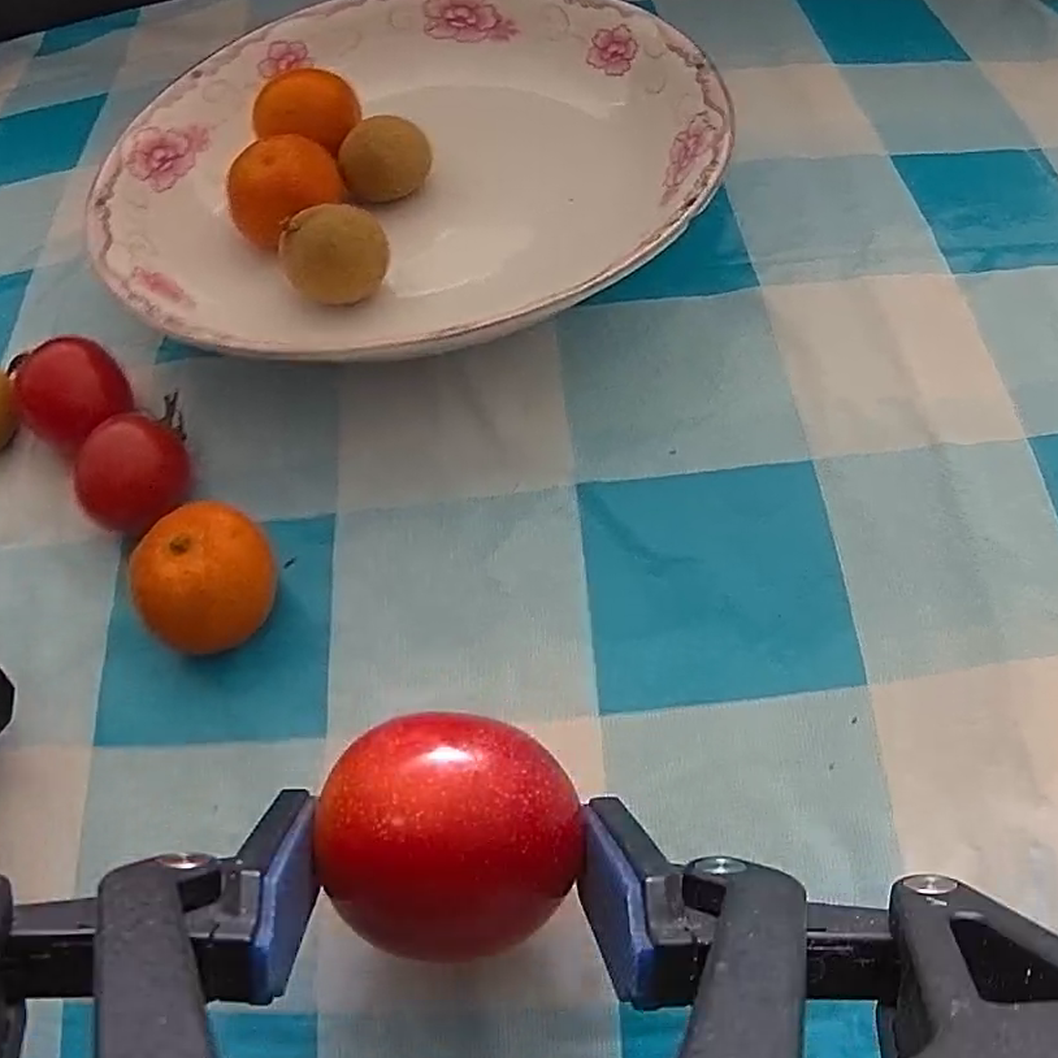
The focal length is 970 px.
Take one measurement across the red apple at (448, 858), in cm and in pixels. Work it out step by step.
Real size ~ 3.4 cm
Edges: (448, 714), (448, 961)
Size in pixels = 961 - 714 = 247 px
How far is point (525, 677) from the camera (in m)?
0.20
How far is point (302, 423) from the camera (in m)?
0.24
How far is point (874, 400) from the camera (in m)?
0.21
